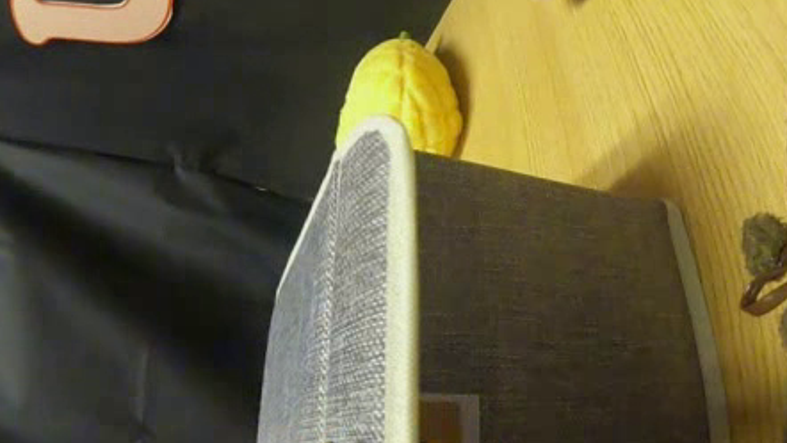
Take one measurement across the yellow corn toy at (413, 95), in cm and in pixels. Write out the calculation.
Physical size ~ 11.6 cm
Opposite edges: (348, 89), (460, 100)
Apparent size = sqrt((460 - 348)**2 + (100 - 89)**2) = 113 px
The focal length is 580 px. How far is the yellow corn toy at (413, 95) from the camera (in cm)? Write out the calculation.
Depth = focal length * physical size / apparent size = 580 * 11.6 / 113 = 59.5 cm
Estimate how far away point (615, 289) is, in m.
0.228
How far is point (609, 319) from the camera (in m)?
0.217
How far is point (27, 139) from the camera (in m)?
1.145
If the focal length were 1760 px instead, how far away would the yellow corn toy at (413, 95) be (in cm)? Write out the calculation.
Depth = focal length * physical size / apparent size = 1760 * 11.6 / 113 = 180.7 cm
